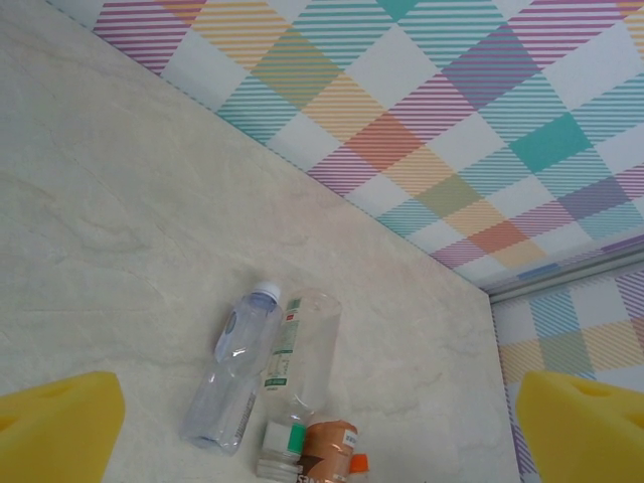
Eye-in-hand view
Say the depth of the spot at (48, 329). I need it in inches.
13 inches
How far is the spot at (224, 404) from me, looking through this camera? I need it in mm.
357 millimeters
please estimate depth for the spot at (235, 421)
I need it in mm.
355 millimeters
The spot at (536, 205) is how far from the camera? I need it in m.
0.70 meters
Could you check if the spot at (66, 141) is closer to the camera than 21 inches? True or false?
True
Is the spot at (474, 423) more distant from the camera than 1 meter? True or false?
False
